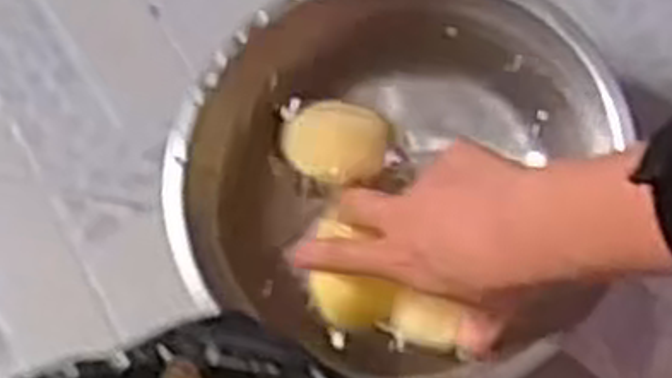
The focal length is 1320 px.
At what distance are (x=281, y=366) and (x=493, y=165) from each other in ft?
0.610

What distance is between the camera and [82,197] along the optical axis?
762 mm

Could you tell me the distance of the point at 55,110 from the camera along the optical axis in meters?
0.782

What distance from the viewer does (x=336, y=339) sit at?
694 mm

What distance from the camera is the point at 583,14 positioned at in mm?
768

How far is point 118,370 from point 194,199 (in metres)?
0.235

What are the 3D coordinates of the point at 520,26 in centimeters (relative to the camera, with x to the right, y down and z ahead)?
(9.7, -8.5, 69.0)

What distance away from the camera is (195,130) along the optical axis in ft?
2.269

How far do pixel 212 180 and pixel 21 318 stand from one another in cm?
13.7

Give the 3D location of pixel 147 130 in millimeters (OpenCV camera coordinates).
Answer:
(-107, -33, 767)

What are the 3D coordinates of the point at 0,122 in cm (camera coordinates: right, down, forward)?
(-19.3, -3.9, 78.9)

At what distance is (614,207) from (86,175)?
0.355 metres

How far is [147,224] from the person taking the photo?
0.749 m

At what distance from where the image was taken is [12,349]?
2.393 ft

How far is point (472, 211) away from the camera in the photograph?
587 millimetres

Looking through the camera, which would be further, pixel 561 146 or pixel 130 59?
pixel 130 59

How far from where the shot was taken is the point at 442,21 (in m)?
0.706

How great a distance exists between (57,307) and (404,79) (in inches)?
8.86

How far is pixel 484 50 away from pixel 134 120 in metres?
0.207

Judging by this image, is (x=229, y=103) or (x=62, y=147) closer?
(x=229, y=103)

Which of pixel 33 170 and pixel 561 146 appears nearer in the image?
pixel 561 146
